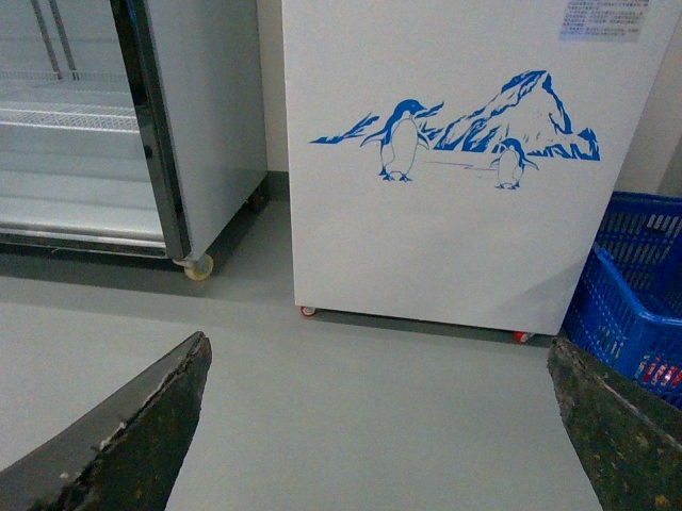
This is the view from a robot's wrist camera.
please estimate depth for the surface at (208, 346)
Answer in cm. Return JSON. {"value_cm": 10}
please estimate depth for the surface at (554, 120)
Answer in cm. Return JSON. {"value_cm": 60}
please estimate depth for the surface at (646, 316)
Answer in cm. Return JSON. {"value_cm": 59}
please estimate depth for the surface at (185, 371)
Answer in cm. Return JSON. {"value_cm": 9}
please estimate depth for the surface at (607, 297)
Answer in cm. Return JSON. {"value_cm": 69}
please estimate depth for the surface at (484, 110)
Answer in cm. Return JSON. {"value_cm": 61}
